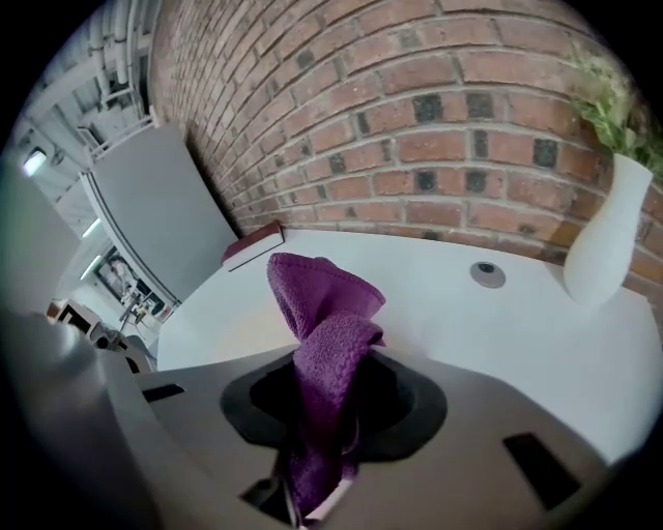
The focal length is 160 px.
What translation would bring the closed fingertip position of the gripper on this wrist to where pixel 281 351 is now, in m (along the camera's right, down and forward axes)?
(-0.022, -0.005, -0.028)

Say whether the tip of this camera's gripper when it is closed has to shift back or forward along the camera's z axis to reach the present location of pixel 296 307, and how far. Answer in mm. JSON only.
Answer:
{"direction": "back", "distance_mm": 28}

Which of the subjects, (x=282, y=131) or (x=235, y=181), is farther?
(x=235, y=181)

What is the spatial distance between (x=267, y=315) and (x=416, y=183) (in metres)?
0.374

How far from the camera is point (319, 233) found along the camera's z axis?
47.2cm

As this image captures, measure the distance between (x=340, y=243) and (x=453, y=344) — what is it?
0.310 meters

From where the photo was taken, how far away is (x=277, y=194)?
503mm

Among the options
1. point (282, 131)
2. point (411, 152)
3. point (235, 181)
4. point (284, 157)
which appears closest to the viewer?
point (411, 152)

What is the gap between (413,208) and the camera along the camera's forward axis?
28.4 centimetres

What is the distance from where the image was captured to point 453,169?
7.63 inches

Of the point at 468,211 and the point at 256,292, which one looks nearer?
the point at 468,211

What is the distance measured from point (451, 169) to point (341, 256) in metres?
0.270

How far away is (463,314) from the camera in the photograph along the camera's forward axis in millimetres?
163

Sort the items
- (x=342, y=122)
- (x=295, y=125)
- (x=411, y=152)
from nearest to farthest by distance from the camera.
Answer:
(x=411, y=152)
(x=342, y=122)
(x=295, y=125)

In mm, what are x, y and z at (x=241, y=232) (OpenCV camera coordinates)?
(-644, -240, 994)

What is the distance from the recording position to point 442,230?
0.273 metres

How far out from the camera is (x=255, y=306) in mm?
308

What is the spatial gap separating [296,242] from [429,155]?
1.325 ft

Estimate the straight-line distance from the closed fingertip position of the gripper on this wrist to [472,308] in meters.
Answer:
0.201

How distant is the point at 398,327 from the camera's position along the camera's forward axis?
0.186m

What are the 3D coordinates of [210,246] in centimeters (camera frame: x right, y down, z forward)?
(-71.4, -11.4, 76.9)

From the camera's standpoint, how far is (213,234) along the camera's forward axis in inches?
30.36

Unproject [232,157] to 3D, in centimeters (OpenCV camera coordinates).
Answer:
(-41.3, -44.7, 49.7)

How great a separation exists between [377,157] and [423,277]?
0.775ft

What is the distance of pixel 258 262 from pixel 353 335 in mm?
464

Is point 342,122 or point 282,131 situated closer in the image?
point 342,122

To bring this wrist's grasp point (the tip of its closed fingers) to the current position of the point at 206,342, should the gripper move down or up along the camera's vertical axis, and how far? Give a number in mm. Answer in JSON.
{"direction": "down", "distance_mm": 115}
